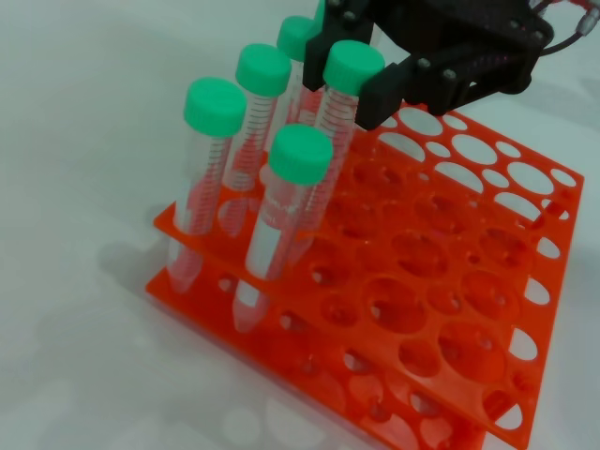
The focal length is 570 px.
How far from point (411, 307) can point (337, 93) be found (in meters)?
0.10

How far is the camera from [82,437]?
218 millimetres

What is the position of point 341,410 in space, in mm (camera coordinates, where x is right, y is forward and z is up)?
(20, 244, -78)

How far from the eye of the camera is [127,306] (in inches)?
10.33

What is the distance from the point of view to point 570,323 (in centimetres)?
33.7

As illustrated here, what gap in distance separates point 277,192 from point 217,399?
101mm

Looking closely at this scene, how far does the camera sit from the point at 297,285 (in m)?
0.23

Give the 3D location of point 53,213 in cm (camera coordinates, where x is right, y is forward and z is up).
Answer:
(-12.0, 28.9, 0.7)

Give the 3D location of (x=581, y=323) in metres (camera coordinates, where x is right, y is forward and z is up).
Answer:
(0.169, 0.340, -0.057)

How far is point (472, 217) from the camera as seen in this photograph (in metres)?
0.30

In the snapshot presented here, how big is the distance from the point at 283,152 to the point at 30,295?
14.4 centimetres

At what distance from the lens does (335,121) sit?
218mm

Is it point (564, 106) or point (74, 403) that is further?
point (564, 106)

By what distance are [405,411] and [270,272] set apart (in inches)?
3.53

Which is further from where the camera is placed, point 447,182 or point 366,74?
point 447,182

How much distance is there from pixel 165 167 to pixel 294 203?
0.517ft

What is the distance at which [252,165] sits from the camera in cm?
25.3

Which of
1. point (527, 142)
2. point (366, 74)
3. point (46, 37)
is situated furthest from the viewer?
point (527, 142)

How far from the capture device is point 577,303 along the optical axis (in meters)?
0.35

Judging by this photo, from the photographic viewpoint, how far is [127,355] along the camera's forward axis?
0.805 ft

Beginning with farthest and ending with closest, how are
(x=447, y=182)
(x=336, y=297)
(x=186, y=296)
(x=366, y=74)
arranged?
(x=447, y=182), (x=186, y=296), (x=336, y=297), (x=366, y=74)

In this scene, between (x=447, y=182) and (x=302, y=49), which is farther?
(x=447, y=182)

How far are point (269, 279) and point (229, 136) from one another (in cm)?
6.0
